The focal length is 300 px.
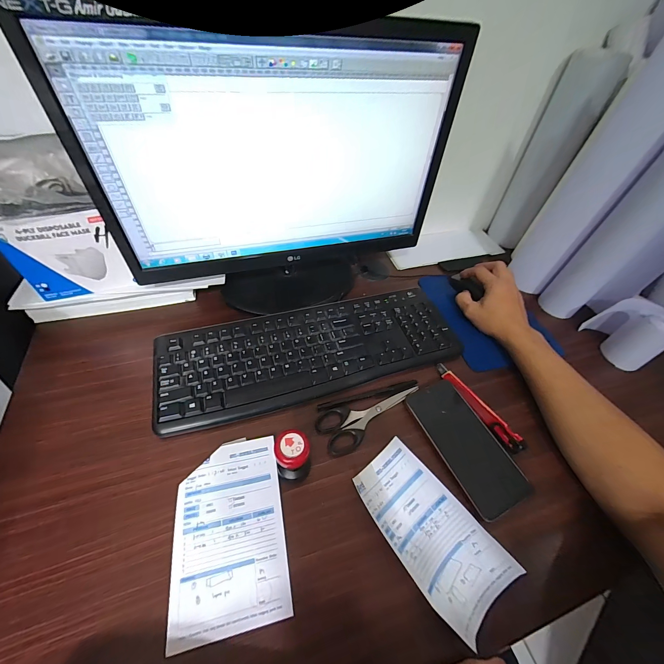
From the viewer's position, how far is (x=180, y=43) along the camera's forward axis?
0.865 feet

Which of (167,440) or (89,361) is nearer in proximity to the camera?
(167,440)

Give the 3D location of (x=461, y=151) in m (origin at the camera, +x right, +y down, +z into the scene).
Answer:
(0.233, -0.325, 0.535)

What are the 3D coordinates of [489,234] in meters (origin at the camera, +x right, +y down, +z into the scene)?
(0.369, -0.228, 0.693)

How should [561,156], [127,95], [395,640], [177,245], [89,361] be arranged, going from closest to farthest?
1. [395,640]
2. [127,95]
3. [177,245]
4. [89,361]
5. [561,156]

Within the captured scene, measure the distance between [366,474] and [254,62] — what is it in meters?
0.445

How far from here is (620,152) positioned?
41.4 cm

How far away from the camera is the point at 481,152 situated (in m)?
0.529

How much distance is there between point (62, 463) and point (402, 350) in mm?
432

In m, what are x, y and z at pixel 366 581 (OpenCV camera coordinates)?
(0.032, 0.229, 0.272)

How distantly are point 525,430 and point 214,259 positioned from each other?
488 millimetres

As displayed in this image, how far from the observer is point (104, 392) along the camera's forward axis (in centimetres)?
40.1

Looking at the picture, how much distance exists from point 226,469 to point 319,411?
12.7cm

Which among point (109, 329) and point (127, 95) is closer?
point (127, 95)

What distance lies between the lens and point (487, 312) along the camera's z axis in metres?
0.478

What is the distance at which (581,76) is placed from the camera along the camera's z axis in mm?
449

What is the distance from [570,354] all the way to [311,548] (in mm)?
563

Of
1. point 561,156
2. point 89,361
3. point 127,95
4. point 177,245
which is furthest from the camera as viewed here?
point 561,156

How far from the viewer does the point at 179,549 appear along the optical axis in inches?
11.28

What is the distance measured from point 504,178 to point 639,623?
3.164 feet

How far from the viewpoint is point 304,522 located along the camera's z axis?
0.306 m

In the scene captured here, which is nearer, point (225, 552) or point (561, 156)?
point (225, 552)

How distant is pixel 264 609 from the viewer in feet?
0.880
